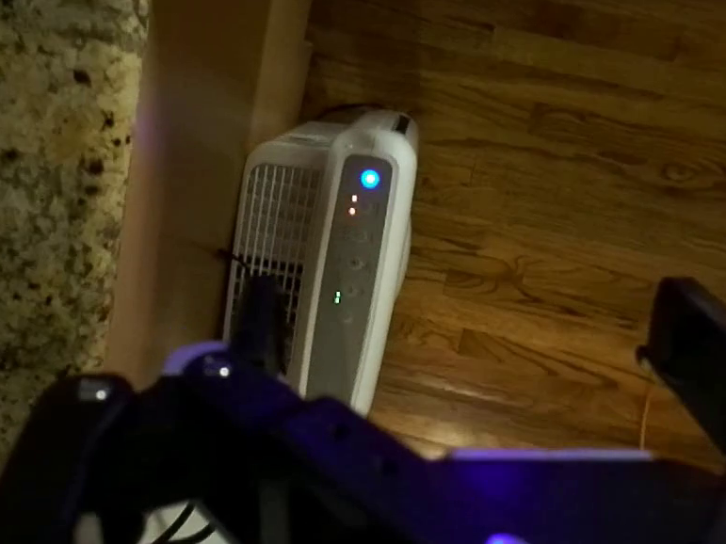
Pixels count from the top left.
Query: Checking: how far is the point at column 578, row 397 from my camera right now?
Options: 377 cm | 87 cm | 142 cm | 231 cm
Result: 142 cm
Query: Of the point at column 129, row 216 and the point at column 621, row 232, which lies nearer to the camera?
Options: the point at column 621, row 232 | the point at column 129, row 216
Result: the point at column 129, row 216
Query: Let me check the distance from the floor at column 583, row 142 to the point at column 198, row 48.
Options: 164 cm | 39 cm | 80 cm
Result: 80 cm
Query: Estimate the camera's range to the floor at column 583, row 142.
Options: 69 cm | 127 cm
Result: 127 cm
